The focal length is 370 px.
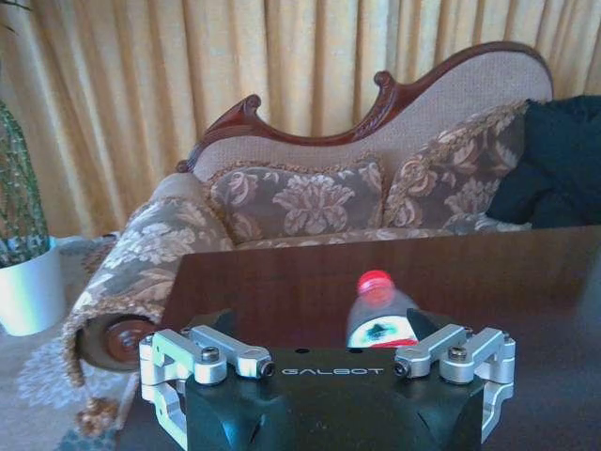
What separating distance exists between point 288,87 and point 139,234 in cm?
132.4

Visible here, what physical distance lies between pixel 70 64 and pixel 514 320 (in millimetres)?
2200

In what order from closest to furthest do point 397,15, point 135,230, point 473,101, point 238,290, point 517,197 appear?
1. point 238,290
2. point 135,230
3. point 517,197
4. point 473,101
5. point 397,15

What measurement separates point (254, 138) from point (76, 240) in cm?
144.4

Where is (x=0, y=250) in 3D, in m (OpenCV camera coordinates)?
(-1.230, 0.084, 1.496)

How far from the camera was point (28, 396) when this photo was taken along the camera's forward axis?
129.2 cm

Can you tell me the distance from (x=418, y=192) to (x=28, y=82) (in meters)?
1.95

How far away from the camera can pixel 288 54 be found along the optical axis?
195.8 centimetres

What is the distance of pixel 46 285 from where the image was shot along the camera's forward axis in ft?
5.12

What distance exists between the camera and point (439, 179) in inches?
56.19

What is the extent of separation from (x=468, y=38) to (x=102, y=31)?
191.5cm

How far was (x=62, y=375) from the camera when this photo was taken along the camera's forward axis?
1.35 m

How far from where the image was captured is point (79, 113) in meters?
1.93

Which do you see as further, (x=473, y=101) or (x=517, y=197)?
(x=473, y=101)

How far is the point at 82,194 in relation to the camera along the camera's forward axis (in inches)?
81.60

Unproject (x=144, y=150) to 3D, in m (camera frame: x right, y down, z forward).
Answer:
(-0.889, -0.445, 2.076)

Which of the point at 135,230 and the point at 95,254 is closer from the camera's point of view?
the point at 135,230

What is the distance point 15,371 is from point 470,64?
2197mm

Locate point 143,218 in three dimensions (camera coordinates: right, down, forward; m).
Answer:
(-0.503, -0.036, 1.168)

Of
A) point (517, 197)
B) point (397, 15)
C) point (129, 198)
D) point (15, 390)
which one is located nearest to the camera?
point (517, 197)

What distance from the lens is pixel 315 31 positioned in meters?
1.91

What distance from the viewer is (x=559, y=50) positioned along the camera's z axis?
2.15m
